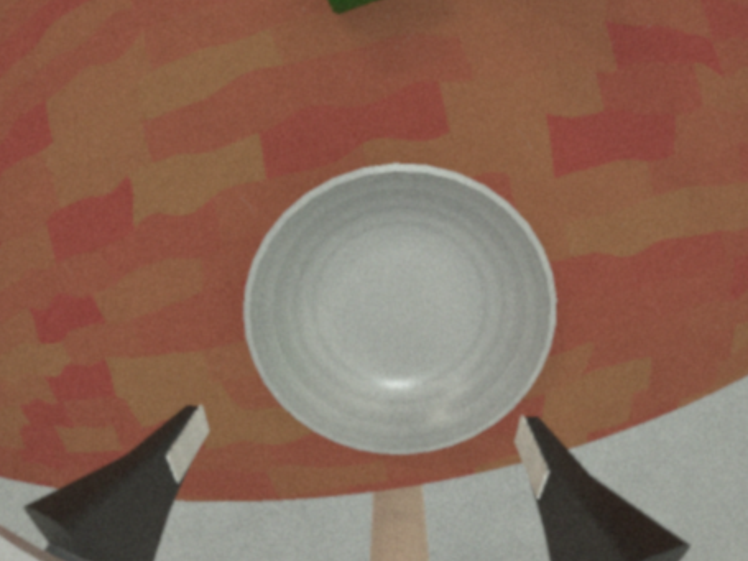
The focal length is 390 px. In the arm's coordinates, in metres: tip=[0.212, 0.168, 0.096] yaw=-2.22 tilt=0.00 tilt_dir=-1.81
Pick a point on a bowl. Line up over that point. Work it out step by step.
Bowl: at (400, 308)
Spot straight below the gripper: (371, 307)
Error right in the picture ≈ 0.015 m
Error up in the picture ≈ 0.000 m
Picture right, in the arm's axes = (cos(yaw), sin(yaw)) = (cos(-2.22), sin(-2.22)) = (-0.605, -0.797)
Picture up, in the arm's axes = (-sin(yaw), cos(yaw)) = (0.797, -0.605)
Move = error right · picture right + error up · picture up = 0.015 · (-0.605, -0.797) + 0.000 · (0.797, -0.605) = (-0.009, -0.012) m
Goal = tip + move = (0.212, 0.168) + (-0.009, -0.012) = (0.203, 0.156) m
Distance to move = √((-0.009)² + (-0.012)²) = 0.015 m
Lined up before moving (within 0.02 m)? 0.015 < 0.02, so yes
